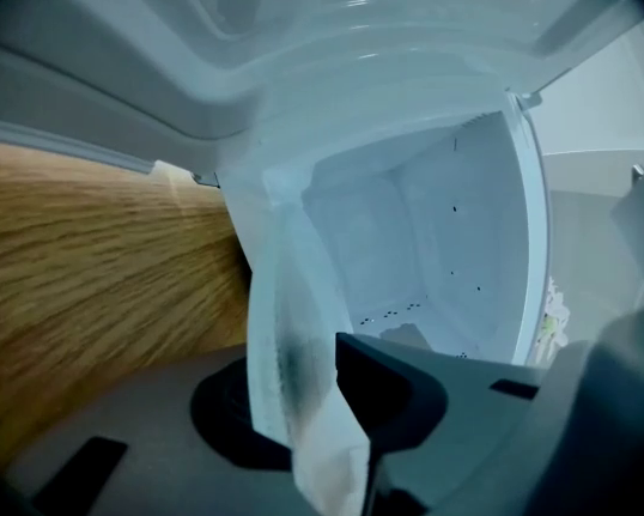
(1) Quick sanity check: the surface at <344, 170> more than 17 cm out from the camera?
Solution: Yes.
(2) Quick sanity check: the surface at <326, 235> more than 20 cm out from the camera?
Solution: Yes.
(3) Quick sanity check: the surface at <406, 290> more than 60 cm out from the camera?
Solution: No.
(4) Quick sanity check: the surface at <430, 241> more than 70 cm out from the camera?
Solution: No.
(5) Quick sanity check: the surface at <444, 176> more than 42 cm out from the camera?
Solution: No.
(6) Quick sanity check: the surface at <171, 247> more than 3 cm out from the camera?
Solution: Yes.
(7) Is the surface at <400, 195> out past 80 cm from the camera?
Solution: No.
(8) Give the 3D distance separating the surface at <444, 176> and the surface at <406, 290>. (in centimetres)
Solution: About 24.6 cm apart.
